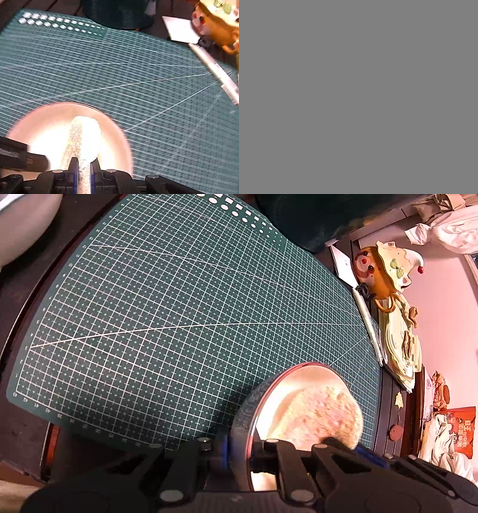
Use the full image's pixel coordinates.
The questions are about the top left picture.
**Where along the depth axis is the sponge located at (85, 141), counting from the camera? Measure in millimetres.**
Roughly 123 mm from the viewpoint.

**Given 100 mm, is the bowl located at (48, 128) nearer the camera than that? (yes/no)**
no

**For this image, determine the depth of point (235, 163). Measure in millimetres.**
Depth: 239 mm.

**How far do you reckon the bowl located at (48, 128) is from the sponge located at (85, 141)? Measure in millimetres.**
Approximately 67 mm.

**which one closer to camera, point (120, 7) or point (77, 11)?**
Point (120, 7).

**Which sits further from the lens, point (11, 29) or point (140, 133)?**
Point (11, 29) is more distant.

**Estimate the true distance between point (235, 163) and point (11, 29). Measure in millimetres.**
Estimated: 433 mm.

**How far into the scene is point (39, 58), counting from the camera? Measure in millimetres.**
About 276 mm.

